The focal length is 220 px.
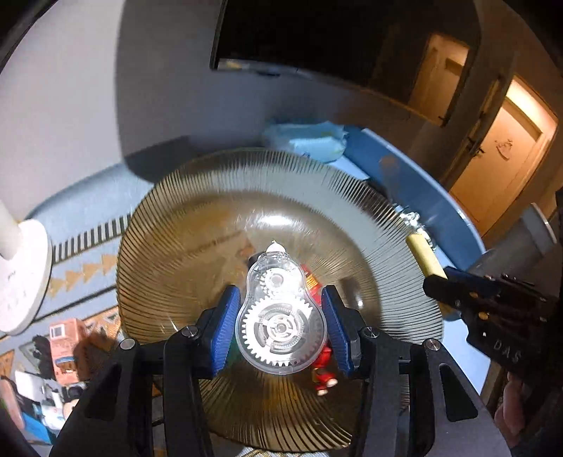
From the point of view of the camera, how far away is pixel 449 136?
3.519ft

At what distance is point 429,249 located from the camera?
152 mm

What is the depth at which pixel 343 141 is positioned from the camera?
0.37 m

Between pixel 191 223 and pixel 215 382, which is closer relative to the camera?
pixel 215 382

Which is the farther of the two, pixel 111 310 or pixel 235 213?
pixel 235 213

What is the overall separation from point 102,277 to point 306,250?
0.738 feet

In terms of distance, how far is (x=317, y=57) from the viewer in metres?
0.18

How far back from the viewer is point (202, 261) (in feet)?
0.63

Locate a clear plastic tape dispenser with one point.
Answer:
(279,316)

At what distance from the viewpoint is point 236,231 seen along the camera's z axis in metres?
0.23

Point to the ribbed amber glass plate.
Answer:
[219,175]

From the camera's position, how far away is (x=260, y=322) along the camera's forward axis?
0.12 m

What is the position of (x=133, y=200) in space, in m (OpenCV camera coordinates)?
(-0.183, -0.042, 0.225)

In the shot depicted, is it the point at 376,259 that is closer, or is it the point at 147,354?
the point at 147,354

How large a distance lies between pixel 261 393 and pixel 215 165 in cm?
20.8

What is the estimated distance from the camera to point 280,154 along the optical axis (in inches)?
9.16

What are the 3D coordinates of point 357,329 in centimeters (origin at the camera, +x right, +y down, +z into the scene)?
(3.3, 4.0, 8.1)

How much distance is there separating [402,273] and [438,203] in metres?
0.20

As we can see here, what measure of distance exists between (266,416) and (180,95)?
357 millimetres
